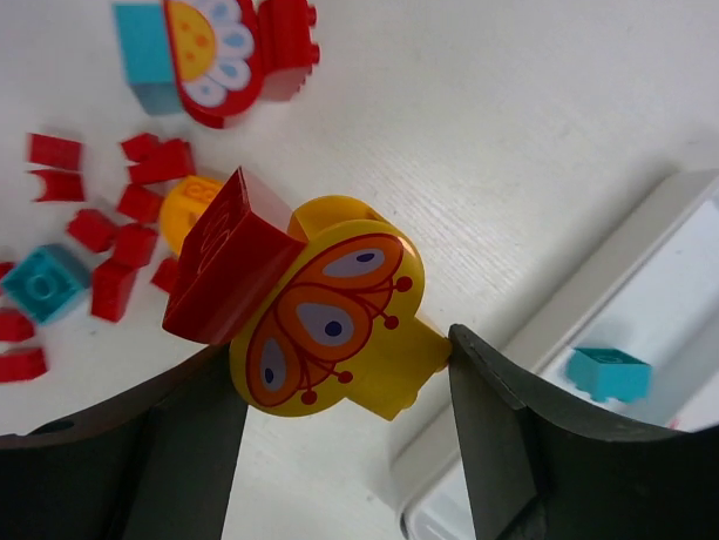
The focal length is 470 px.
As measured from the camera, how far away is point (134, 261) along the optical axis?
25.2cm

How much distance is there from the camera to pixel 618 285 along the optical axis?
0.233 meters

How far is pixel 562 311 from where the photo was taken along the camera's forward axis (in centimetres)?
25.5

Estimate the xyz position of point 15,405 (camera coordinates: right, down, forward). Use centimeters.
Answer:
(-20.5, 8.1, 27.5)

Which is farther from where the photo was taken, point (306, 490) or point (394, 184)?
point (306, 490)

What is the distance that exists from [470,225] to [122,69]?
0.693 feet

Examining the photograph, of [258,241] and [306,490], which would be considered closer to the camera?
[258,241]

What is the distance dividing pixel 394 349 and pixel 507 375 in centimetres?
4.1

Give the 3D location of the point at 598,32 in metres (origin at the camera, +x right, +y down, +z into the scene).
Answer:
(0.134, -0.133, 0.257)

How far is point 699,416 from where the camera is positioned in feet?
0.934

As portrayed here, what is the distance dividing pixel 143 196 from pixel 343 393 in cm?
17.4

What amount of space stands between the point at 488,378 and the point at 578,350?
0.651 ft

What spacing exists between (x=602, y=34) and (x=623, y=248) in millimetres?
121

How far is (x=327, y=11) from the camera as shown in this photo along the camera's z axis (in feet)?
0.826

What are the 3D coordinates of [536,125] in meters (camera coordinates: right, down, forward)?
(0.101, -0.083, 0.263)

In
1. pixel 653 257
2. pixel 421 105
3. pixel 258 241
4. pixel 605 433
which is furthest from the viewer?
pixel 421 105

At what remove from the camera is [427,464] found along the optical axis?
0.254m

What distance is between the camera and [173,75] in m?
0.197

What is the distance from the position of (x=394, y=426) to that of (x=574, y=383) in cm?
11.2

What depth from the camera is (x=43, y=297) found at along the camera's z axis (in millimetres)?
247

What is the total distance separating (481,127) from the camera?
0.263 meters

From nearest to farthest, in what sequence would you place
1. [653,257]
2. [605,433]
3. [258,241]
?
[605,433]
[258,241]
[653,257]

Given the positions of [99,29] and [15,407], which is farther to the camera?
[15,407]
